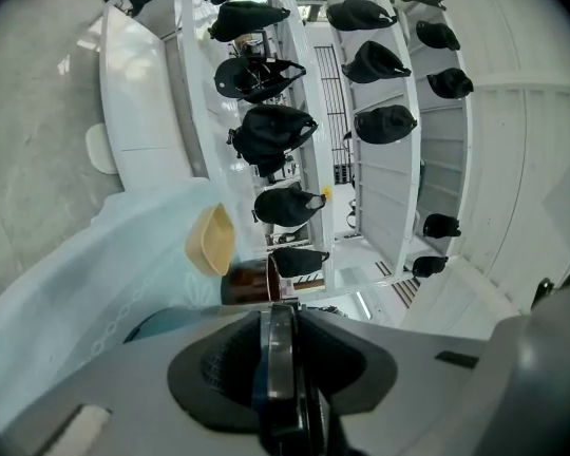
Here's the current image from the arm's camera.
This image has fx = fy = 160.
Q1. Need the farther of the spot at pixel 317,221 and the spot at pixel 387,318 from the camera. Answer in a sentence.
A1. The spot at pixel 387,318 is further.

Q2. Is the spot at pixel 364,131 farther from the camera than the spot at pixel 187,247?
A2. Yes

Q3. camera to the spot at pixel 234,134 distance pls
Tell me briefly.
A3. Somewhere near 46.5 centimeters.

